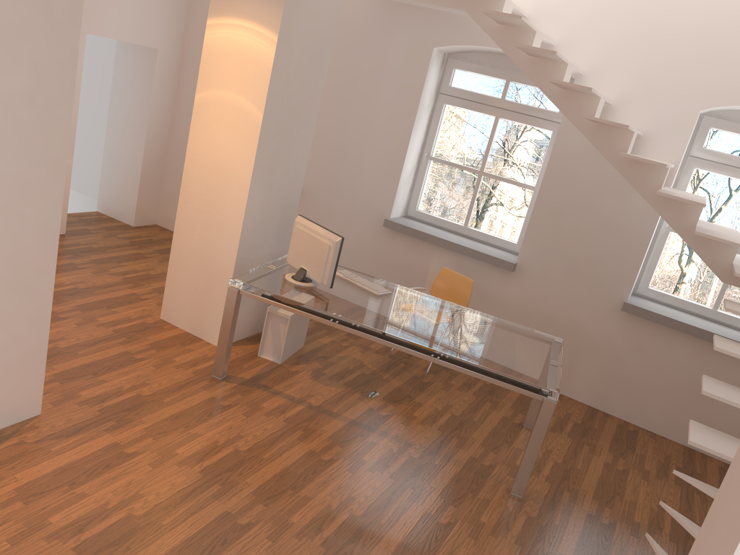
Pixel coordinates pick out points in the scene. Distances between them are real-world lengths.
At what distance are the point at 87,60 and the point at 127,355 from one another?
491 cm

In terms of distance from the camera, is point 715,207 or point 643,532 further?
point 715,207

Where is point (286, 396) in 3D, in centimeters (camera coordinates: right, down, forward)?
(-59, 84, 451)

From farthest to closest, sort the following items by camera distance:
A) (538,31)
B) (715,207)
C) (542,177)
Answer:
(715,207), (542,177), (538,31)

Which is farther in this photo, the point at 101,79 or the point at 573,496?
the point at 101,79

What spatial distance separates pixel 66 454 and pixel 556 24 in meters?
4.77

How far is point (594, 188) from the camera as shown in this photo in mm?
5363

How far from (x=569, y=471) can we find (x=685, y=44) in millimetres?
3327

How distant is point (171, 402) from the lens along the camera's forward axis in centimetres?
409

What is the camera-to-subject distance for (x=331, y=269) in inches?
174

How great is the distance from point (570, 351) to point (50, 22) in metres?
4.60

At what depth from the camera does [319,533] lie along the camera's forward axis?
3.26 m

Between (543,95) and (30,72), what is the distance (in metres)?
5.89

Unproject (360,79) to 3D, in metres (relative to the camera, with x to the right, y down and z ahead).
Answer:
(-0.09, -1.91, 6.18)

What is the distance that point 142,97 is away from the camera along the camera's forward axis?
703 centimetres

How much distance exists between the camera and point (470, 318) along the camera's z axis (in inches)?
187

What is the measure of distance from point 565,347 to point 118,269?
4.16 meters

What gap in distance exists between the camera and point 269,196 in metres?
4.88

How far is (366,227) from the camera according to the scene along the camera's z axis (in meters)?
6.40

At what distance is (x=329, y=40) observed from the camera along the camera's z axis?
4.86 meters

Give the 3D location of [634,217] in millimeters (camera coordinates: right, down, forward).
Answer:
(2172, -489, 5255)

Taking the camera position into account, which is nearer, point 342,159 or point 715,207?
point 342,159

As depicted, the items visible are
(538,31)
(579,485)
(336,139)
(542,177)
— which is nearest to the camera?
(579,485)
